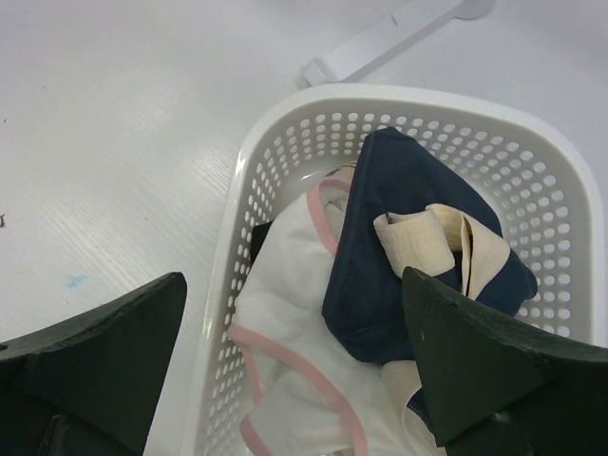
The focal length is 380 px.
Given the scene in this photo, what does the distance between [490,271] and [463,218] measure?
35 mm

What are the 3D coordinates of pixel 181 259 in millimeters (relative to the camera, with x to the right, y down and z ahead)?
(-105, 25, 318)

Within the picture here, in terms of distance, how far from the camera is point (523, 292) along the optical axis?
0.776ft

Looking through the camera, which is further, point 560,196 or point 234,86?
point 234,86

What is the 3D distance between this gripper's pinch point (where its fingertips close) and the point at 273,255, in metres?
0.069

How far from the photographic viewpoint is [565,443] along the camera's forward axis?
2.36 inches

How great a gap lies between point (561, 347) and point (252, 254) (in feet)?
0.649

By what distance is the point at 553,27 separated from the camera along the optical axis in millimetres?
354

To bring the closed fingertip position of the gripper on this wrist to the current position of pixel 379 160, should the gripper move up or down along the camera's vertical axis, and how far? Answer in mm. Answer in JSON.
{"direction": "up", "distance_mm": 64}

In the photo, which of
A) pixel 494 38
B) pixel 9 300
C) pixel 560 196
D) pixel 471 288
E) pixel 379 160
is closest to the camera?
pixel 471 288

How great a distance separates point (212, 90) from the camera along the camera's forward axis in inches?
13.43

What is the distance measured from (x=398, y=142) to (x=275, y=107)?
0.285ft

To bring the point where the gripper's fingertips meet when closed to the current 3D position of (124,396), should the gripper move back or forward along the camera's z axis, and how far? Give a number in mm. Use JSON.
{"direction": "back", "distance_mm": 50}

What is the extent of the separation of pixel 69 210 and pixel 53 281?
62 mm

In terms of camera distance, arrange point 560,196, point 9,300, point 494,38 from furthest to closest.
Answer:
point 494,38, point 9,300, point 560,196

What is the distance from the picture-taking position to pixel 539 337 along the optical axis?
7.8cm

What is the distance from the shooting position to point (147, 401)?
113mm

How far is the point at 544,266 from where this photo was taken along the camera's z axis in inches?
10.65

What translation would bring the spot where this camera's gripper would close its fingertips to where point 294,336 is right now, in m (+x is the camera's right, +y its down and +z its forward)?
(-0.002, 0.041, 0.065)

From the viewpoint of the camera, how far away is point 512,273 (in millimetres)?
232

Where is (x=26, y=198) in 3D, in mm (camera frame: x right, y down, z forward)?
(-245, -28, 324)

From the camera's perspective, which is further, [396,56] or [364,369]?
[396,56]

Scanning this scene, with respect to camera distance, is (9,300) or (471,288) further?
(9,300)

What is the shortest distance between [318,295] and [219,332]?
2.71 inches

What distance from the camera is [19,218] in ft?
1.056

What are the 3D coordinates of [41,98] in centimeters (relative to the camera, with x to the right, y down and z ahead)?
(-24.2, -12.1, 33.9)

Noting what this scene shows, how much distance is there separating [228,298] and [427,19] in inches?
11.69
